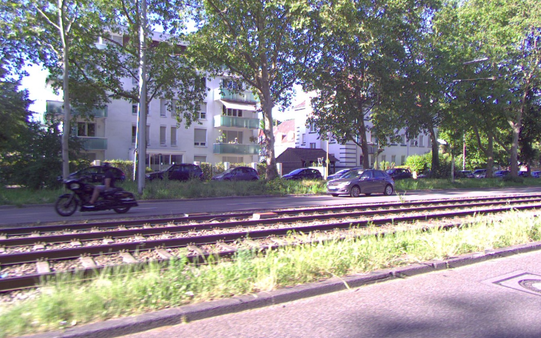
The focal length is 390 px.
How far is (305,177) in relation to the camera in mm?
27977

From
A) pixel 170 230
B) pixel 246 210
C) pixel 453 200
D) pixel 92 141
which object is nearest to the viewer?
pixel 170 230

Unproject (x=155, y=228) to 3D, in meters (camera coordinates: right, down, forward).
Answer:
(-2.63, 1.28, 8.68)

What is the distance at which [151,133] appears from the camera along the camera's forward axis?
39304 mm

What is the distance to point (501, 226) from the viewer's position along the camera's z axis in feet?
24.0

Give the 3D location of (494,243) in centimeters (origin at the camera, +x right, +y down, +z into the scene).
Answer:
(395, 126, 705)

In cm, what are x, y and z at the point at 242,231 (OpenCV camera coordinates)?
(-68, 144, 921)

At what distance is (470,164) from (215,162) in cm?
4851

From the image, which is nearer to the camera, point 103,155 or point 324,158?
point 103,155

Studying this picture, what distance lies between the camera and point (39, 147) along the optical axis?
61.0 ft

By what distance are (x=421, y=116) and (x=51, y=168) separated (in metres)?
31.9

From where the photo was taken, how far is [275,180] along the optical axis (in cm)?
2276

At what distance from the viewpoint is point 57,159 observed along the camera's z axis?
17818mm

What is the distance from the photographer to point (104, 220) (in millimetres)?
10365

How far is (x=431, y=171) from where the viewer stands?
39.4 metres

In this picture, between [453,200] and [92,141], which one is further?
[92,141]

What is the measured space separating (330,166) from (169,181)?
3734cm

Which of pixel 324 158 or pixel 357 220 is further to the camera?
pixel 324 158

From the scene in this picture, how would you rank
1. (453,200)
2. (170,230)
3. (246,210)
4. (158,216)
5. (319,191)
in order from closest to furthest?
(170,230), (158,216), (246,210), (453,200), (319,191)

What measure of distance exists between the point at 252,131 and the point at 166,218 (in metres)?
36.3

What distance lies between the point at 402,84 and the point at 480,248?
30.2 metres

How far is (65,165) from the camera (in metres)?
16.9

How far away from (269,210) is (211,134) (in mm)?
31046
